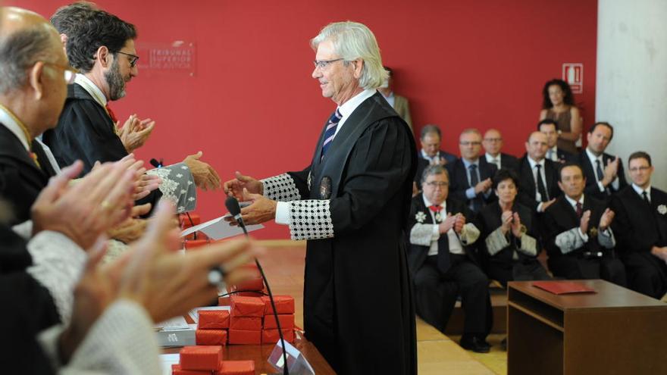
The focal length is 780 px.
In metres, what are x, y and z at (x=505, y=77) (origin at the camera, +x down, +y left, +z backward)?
(-1.21, -1.90, -8.57)

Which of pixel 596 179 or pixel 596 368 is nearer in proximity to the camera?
pixel 596 368

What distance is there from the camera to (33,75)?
1.26 m

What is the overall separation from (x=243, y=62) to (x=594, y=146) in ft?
11.8

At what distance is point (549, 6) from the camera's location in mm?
8562

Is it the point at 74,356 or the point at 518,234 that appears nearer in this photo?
the point at 74,356

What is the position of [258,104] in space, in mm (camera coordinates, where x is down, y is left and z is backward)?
(-869, 785, -8188)

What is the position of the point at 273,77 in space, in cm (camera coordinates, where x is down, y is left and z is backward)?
(-115, 63, -818)

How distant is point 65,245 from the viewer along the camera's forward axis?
1.10 metres

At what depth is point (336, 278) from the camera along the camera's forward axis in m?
2.56

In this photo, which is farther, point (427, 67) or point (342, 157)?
point (427, 67)

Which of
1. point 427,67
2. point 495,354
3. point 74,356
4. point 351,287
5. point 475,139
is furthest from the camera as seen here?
point 427,67

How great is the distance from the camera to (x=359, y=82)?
270 centimetres

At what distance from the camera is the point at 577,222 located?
5945 mm

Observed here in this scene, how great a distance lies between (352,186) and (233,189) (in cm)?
55

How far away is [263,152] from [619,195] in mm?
3626

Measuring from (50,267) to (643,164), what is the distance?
238 inches

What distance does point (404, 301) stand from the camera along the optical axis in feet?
8.63

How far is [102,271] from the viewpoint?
102 centimetres

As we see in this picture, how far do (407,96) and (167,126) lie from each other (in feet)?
8.39

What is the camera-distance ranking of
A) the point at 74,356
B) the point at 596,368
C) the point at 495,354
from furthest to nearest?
1. the point at 495,354
2. the point at 596,368
3. the point at 74,356

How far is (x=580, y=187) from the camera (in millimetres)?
6035

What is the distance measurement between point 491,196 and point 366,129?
406 cm
